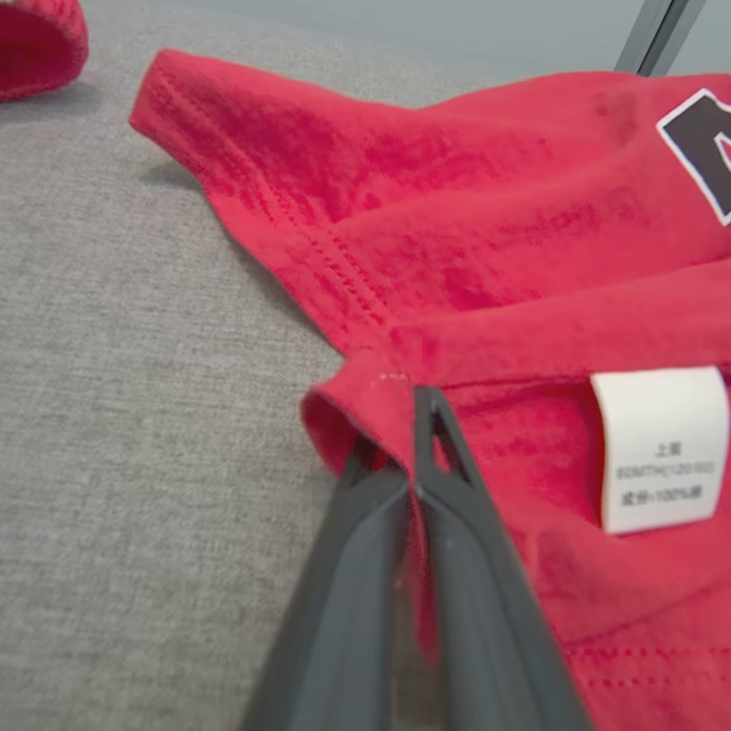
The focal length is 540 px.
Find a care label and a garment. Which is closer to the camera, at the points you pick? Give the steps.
Care label: pixel (662, 450), depth ~ 10.6 cm
Garment: pixel (512, 216), depth ~ 14.7 cm
Comparison: 10.6 < 14.7
Closer to the camera: care label
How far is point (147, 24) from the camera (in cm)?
24.4
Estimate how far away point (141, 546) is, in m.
0.097
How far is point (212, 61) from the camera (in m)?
0.141
